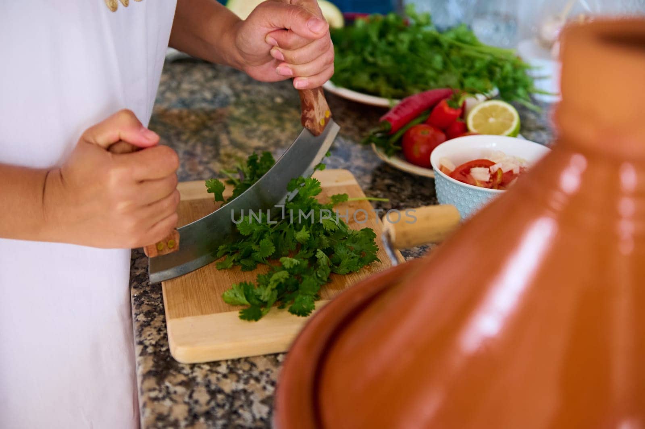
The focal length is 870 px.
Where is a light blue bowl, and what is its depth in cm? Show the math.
Location: (473, 152)
Edges: (437, 191), (533, 141)
Size in the image = √((533 − 437)² + (191 − 141)²) = 108 px
True size ≈ 11.0 cm
Distance = focal length × true size / size in the image = 870 × 11.0 / 108 = 88.6 cm
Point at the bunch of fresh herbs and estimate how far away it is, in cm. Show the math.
Location: (424, 59)
Edges: (335, 47), (531, 78)
Size in the image = √((531 − 335)² + (78 − 47)²) = 198 px
True size ≈ 27.7 cm
Distance = focal length × true size / size in the image = 870 × 27.7 / 198 = 121.7 cm
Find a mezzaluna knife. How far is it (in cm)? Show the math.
Location: (249, 199)
Edges: (150, 281), (330, 119)
Size in the image = √((330 − 150)² + (281 − 119)²) = 242 px
True size ≈ 23.3 cm
Distance = focal length × true size / size in the image = 870 × 23.3 / 242 = 83.8 cm
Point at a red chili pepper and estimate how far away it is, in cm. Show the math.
Location: (411, 109)
Edges: (381, 126), (447, 88)
Size in the image = √((447 − 381)² + (126 − 88)²) = 76 px
True size ≈ 9.2 cm
Distance = focal length × true size / size in the image = 870 × 9.2 / 76 = 105.3 cm
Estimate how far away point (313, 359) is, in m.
0.56
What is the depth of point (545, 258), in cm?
49.5
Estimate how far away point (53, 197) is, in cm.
69.5
